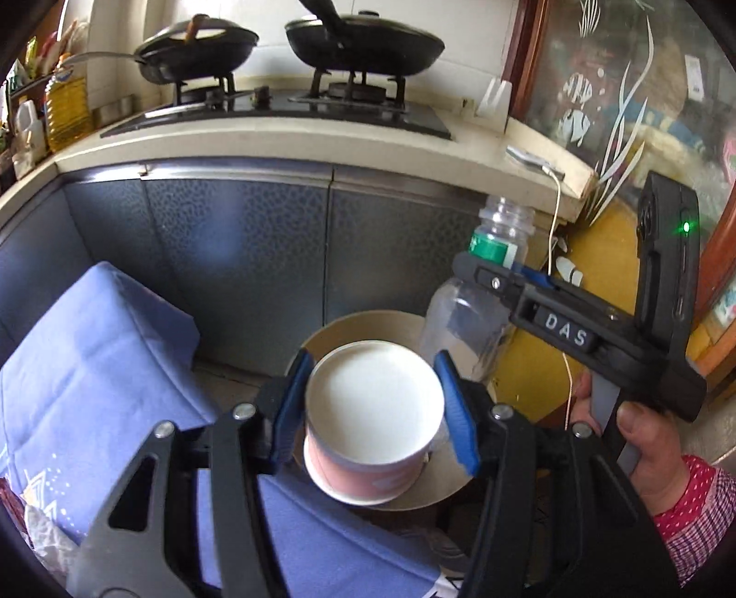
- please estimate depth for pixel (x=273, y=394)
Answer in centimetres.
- Its depth is about 8.1 centimetres.
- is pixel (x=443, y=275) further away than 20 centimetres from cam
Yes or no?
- yes
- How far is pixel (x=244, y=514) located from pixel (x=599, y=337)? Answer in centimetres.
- It comes to 13.6 centimetres.
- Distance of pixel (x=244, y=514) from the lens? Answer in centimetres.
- That's 3.7 centimetres.
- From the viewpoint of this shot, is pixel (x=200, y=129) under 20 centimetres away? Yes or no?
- no
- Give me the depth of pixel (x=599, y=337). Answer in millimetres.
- It's 93 millimetres away.
